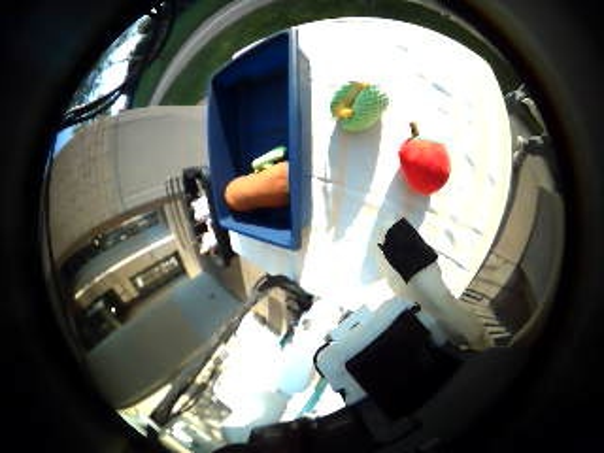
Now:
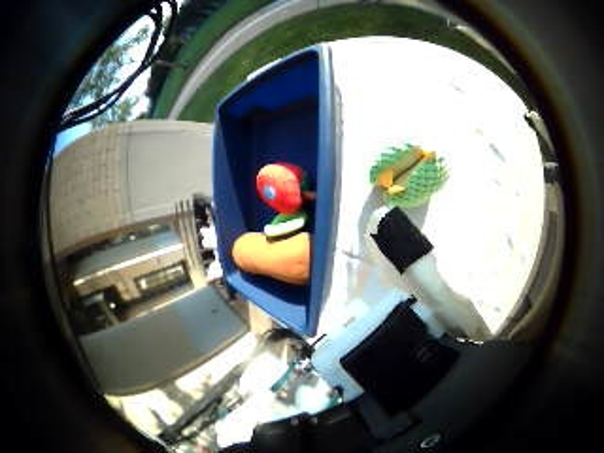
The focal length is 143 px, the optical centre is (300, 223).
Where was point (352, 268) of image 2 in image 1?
[327, 192]
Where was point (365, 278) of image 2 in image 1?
[339, 200]
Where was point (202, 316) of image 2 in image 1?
[201, 302]
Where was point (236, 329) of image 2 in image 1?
[234, 309]
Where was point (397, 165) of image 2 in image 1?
[346, 97]
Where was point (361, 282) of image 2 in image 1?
[336, 204]
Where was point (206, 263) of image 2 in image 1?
[199, 237]
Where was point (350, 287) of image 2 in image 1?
[327, 211]
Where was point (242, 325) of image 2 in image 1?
[240, 306]
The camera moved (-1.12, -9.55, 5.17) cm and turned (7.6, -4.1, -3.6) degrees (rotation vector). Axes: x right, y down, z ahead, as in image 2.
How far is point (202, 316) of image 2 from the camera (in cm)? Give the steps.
Match in image 1: (201, 302)
Lens distortion: too large to triangulate
Depth by eye ≈ 261.1 cm
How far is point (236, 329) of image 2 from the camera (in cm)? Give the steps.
Match in image 1: (234, 309)
Lens distortion: too large to triangulate
Depth by eye ≈ 255.4 cm
